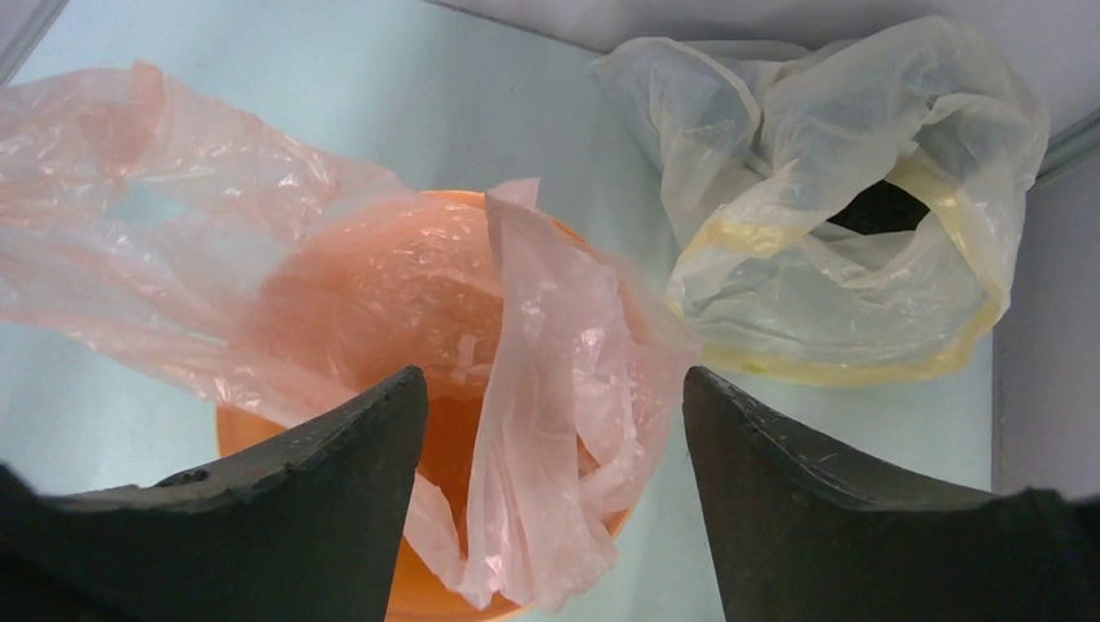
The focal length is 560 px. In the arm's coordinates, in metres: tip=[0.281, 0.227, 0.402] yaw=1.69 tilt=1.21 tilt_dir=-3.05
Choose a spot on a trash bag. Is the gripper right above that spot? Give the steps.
Trash bag: pixel (887, 126)
Going straight down, the gripper lands at: (520, 461)
Error right in the picture ≈ 0.294 m
Error up in the picture ≈ 0.259 m
Picture right, in the arm's axes = (cos(yaw), sin(yaw)) = (cos(1.69), sin(1.69)) = (-0.119, 0.993)
Picture up, in the arm's axes = (-sin(yaw), cos(yaw)) = (-0.993, -0.119)
Move = error right × picture right + error up × picture up = 0.294 × (-0.119, 0.993) + 0.259 × (-0.993, -0.119) = (-0.292, 0.261) m
Target = tip + move = (0.281, 0.227) + (-0.292, 0.261) = (-0.011, 0.488) m
Distance to move = √((-0.292)² + 0.261²) = 0.392 m
Lined up (within 0.02 m)? 0.392 ≥ 0.02, so no
